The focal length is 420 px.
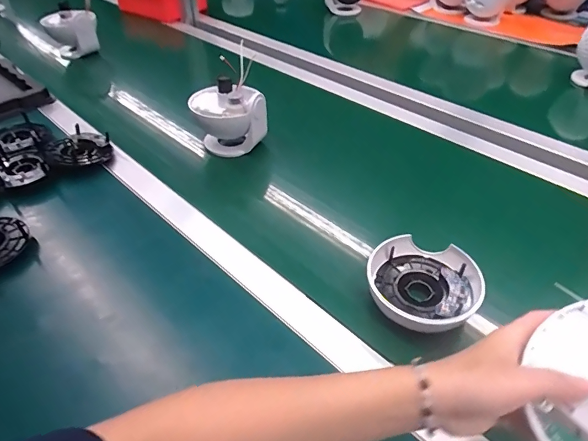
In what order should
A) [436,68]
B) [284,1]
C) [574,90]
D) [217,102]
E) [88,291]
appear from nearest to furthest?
[88,291], [217,102], [574,90], [436,68], [284,1]

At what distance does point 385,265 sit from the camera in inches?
19.07

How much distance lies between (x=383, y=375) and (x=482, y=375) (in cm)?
6.3

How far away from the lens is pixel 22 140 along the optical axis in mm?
667

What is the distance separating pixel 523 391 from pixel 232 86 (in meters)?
0.556

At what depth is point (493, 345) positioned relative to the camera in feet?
0.937

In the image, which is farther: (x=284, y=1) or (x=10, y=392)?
(x=284, y=1)

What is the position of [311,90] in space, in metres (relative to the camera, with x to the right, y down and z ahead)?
(0.032, -0.237, 0.761)

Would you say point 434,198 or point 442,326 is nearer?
point 442,326

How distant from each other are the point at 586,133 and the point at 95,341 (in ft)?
3.279

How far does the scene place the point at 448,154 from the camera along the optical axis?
87.9 centimetres

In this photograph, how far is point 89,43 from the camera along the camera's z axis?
1.000 meters

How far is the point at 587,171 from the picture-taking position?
697mm

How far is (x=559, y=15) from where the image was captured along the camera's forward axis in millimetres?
1147

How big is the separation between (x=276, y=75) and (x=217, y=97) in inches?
4.94

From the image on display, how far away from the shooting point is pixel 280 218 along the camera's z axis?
705 mm

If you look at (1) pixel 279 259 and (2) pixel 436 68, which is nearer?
(1) pixel 279 259

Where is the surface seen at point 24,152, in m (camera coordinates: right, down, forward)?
(-0.419, -0.106, 0.651)

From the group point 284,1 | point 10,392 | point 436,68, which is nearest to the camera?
point 10,392

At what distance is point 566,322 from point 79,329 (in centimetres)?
44.6

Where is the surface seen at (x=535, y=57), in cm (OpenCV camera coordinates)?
(69.3, -46.8, 120.0)

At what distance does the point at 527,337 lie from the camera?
286mm

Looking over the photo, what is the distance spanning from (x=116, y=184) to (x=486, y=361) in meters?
0.523
